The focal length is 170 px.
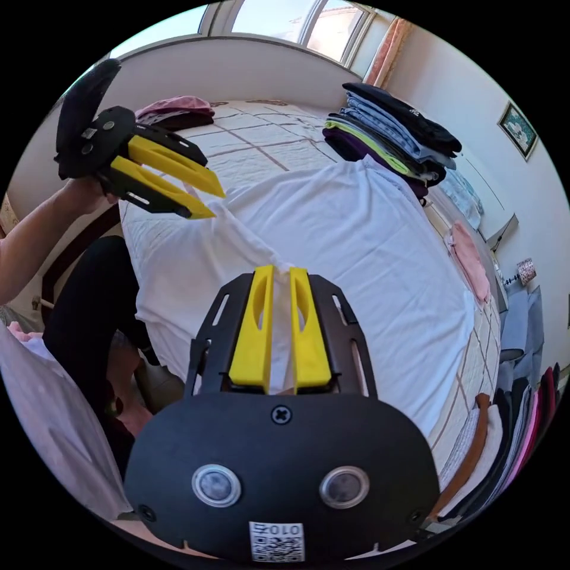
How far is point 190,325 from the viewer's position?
156mm

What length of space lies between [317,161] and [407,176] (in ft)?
0.80

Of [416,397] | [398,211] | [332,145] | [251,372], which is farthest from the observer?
[332,145]

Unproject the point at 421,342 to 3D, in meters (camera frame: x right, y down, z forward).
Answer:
(0.211, 0.079, 0.197)

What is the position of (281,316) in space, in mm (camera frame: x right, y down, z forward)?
(-3, 26, 169)

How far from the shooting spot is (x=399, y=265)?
24.0 cm

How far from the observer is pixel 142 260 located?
0.18 meters

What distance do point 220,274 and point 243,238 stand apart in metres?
0.05

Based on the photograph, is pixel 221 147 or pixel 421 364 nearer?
pixel 421 364

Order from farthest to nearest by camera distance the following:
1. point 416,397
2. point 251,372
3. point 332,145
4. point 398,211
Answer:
point 332,145
point 398,211
point 416,397
point 251,372

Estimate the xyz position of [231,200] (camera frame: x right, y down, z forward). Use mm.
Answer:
(-74, -126, 206)

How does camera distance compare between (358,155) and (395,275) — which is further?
(358,155)

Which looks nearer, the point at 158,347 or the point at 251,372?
the point at 251,372

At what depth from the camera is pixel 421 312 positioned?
218mm

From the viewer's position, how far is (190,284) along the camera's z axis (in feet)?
0.54

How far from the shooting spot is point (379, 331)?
188 mm

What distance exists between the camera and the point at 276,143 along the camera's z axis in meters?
0.33

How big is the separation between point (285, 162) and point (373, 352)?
0.38 meters

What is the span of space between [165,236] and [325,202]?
0.807 ft

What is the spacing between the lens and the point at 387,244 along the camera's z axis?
0.25 meters

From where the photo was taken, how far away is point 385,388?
163 millimetres

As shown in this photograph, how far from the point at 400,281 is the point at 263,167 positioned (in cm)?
31.9

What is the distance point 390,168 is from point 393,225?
0.20m
